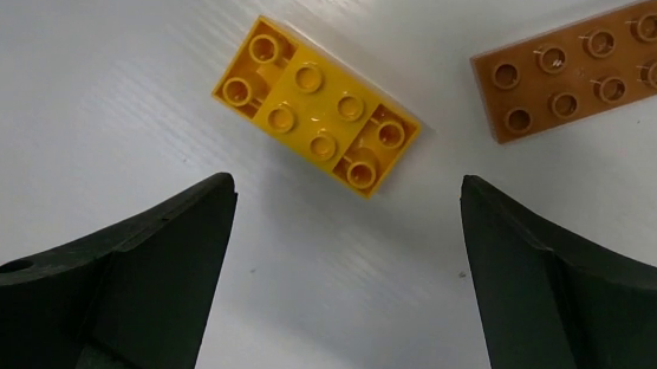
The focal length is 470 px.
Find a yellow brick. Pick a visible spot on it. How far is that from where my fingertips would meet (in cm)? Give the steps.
Where the fingertips would meet: pixel (345, 185), depth ~ 14.9 cm
Yellow brick: pixel (280, 82), depth ~ 15.0 cm
Ahead = object depth - fingertip depth = 15.0 - 14.9 = 0.1 cm
Right of the fingertips ~ -2.1 cm
Down from the fingertips ~ -3.3 cm
Straight-line distance = sqrt(ahead**2 + right**2 + down**2) = sqrt(0.1**2 + (-2.1)**2 + (-3.3)**2) = 3.9 cm
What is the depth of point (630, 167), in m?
0.17
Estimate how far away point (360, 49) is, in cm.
16.4
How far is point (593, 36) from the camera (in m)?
0.15
